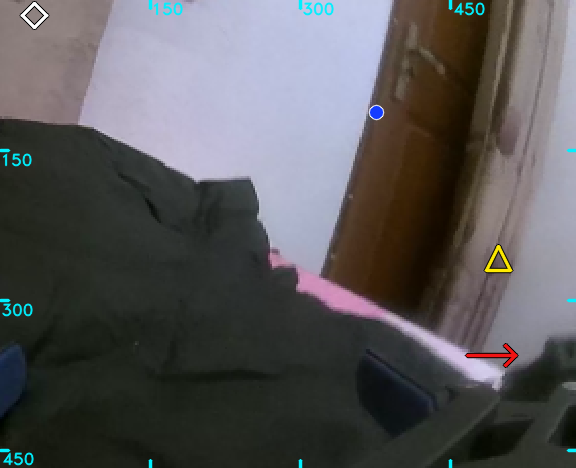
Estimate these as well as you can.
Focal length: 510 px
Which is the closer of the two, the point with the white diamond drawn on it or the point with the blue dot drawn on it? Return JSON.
{"value": "point with the white diamond drawn on it"}

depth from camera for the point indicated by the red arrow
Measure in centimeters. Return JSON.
{"value_cm": 142.1}

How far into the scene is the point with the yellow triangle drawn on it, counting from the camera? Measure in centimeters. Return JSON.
{"value_cm": 132.8}

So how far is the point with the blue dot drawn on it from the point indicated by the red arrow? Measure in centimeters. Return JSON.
{"value_cm": 90.8}

